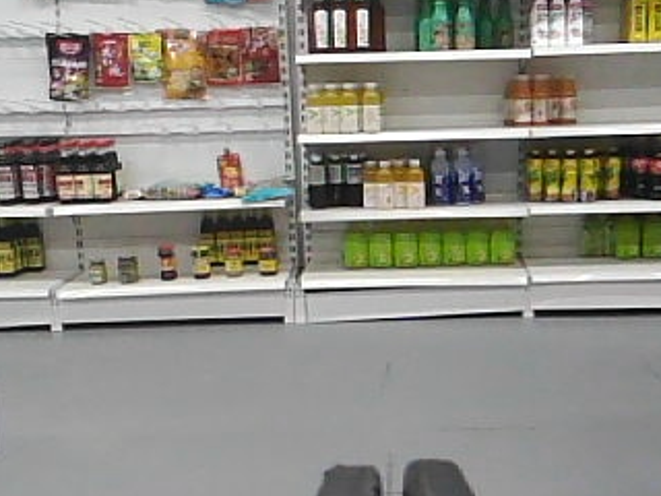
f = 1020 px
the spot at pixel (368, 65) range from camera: 4.06 m
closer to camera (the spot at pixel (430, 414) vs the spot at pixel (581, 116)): the spot at pixel (430, 414)
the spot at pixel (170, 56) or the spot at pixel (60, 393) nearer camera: the spot at pixel (60, 393)
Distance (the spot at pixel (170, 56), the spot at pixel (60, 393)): 1.50 m
